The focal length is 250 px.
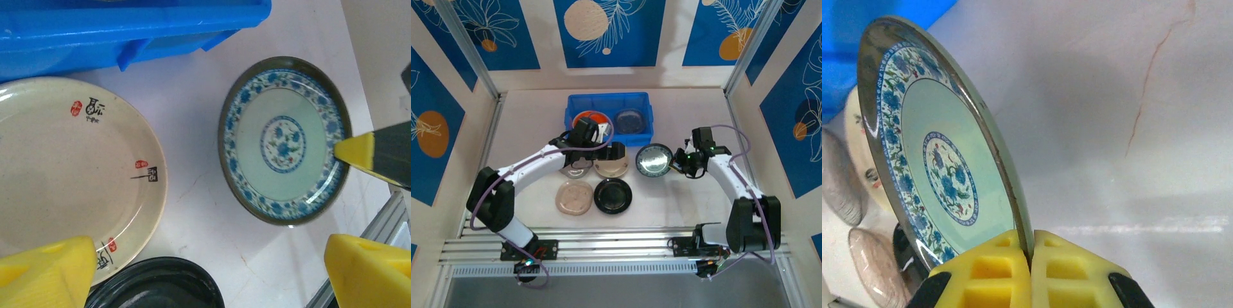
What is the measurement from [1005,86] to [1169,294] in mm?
175

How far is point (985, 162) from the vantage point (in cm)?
11.6

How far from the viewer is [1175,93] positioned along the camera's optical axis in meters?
0.13

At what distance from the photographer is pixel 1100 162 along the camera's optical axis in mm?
159

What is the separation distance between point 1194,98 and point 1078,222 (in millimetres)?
105

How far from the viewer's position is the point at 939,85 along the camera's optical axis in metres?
0.11

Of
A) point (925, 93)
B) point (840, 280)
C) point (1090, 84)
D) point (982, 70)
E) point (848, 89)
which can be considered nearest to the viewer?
point (925, 93)

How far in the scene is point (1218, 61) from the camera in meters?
0.12

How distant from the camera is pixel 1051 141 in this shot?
174mm

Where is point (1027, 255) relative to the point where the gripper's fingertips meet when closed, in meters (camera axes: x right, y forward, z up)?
(-0.001, -0.021, 0.004)

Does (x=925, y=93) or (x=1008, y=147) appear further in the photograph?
(x=1008, y=147)

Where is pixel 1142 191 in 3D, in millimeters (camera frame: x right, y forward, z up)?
(69, 150, -22)

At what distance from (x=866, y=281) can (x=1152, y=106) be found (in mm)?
477

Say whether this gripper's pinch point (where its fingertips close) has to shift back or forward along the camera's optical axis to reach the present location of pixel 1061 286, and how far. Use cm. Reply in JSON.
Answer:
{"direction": "back", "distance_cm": 3.6}

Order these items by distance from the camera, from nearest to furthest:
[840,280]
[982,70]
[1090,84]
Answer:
1. [1090,84]
2. [982,70]
3. [840,280]

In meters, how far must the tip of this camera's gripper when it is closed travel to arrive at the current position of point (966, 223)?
0.06

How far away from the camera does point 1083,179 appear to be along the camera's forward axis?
0.17 m

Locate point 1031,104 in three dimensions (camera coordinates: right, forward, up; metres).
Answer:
(0.003, 0.175, 0.034)

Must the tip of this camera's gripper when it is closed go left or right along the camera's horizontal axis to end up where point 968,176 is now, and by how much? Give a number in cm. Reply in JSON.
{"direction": "left", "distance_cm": 3.1}

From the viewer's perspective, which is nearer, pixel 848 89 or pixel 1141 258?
pixel 1141 258

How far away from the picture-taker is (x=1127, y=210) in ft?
0.52

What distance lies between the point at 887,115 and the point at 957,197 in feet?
0.22

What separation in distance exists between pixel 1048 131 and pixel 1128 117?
0.173ft

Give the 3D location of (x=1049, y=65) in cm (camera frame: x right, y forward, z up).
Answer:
(1.5, 16.0, 5.6)

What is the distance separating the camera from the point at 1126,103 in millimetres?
142

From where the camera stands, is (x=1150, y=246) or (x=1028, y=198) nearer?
(x=1150, y=246)

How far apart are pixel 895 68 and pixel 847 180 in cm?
33.9
